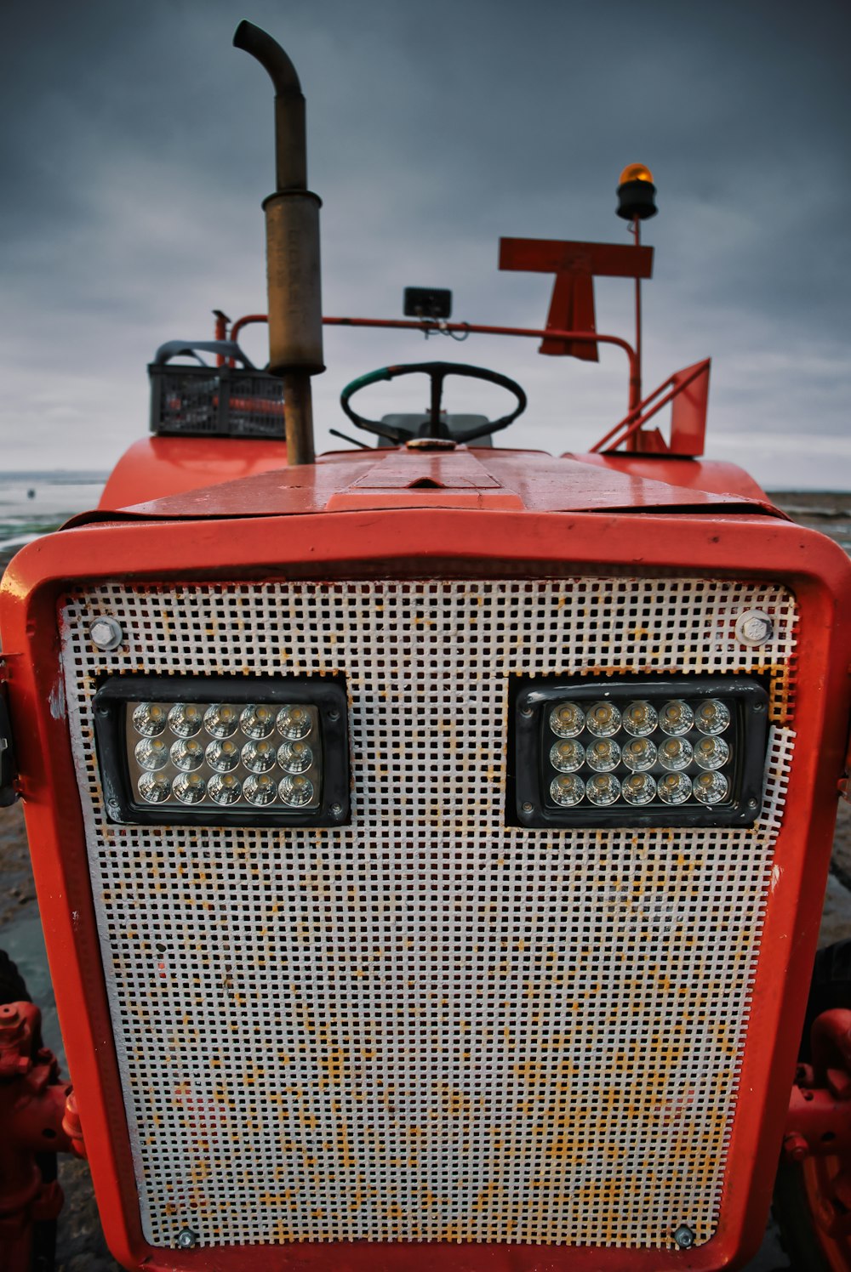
Prompt: How much distance separates the camera from the black light housing located at (660, 748)?
A: 28.6 inches
B: 18.3 inches
C: 11.7 inches
Response: A

Prompt: At what distance from the camera does the metal rod located at (638, 343) appear?
A: 96.5 inches
B: 67.1 inches
Response: A

Prompt: Which one is closer to the lens, the point at (136, 1079) or the point at (197, 700), in this image?
A: the point at (197, 700)
B: the point at (136, 1079)
Response: A

Prompt: Can you tell how far the point at (608, 854) is from the camera?
A: 29.7 inches
B: 16.6 inches
Response: A

Prompt: Tell me the distance from the viewpoint to the point at (128, 620).
A: 41.4 inches
B: 28.0 inches
Response: B

